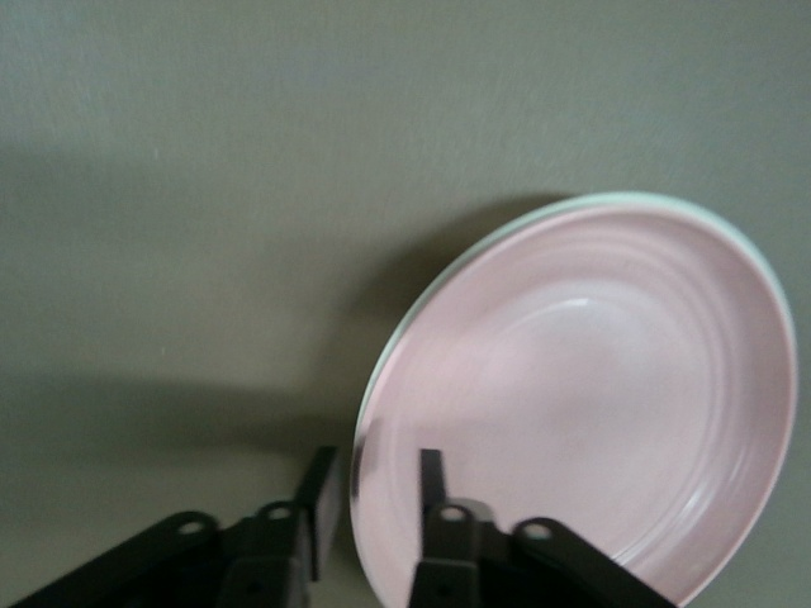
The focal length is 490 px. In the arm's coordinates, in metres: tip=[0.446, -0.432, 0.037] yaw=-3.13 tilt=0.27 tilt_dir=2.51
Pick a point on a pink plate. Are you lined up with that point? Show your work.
Pink plate: pixel (596, 366)
Where the gripper would land: (374, 480)
Error right in the image ≈ 0.086 m
Error up in the image ≈ 0.032 m
Image right, in the arm's axes = (cos(yaw), sin(yaw)) = (cos(-3.13), sin(-3.13)) = (-1.000, -0.012)
Image up, in the arm's axes = (-sin(yaw), cos(yaw)) = (0.012, -1.000)
Move = error right × image right + error up × image up = 0.086 × (-1.000, -0.012) + 0.032 × (0.012, -1.000) = (-0.086, -0.033) m
Target = tip + move = (0.446, -0.432) + (-0.086, -0.033) = (0.360, -0.465) m
Length of the move = √((-0.086)² + (-0.033)²) = 0.092 m
Lined up (within 0.02 m)? 0.092 ≥ 0.02, so no
